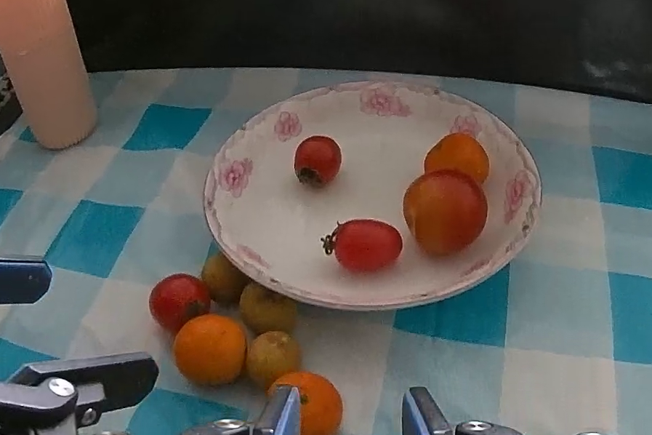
Compared with the round tomato @ x=445, y=204, is the plate @ x=267, y=220 on the right or the left in the picture?
Answer: Left.
At a 0.42 inches opening, is the red tomato @ x=360, y=243 too wide for the gripper fingers?
Answer: Yes.
Hey, can you tell me if the round tomato @ x=445, y=204 is wider than 0.9 inches?
Answer: Yes.
